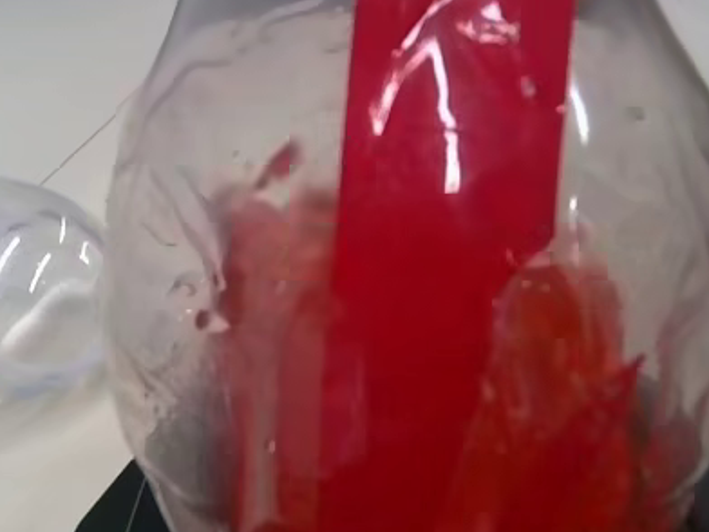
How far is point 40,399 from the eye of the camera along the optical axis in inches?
9.18

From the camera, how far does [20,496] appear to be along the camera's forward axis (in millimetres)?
204

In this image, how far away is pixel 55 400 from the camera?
233 millimetres

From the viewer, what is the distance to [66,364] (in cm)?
22.9

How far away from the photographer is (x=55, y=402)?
0.232 m
